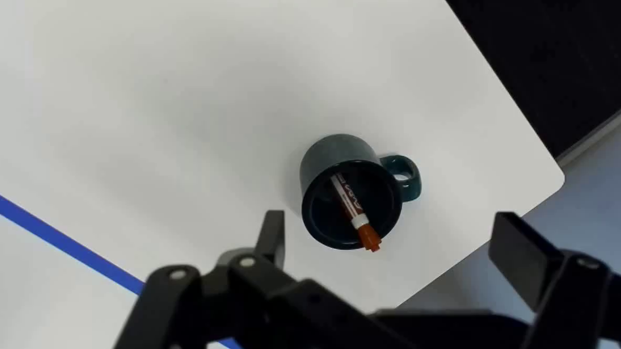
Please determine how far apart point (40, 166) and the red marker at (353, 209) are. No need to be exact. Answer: 35 centimeters
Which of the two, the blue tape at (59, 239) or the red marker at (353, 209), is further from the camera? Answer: The blue tape
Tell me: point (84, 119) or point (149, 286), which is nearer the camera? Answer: Point (149, 286)
